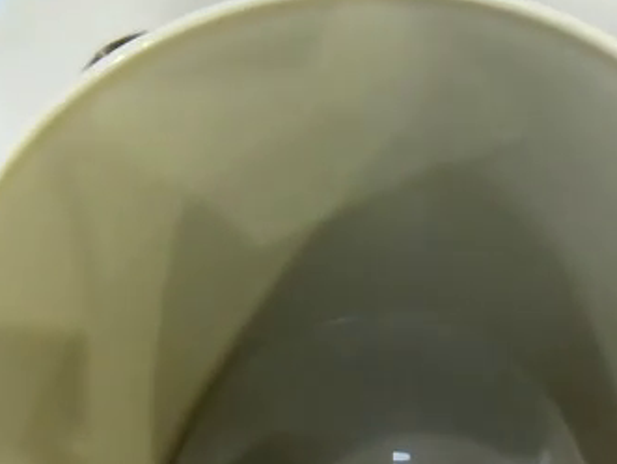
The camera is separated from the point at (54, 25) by 406 millimetres.
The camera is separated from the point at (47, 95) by 358 millimetres.
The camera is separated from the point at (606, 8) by 342 millimetres.
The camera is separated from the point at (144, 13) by 391 millimetres.
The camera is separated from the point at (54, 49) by 387 millimetres.
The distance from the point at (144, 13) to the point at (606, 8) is 268 millimetres.
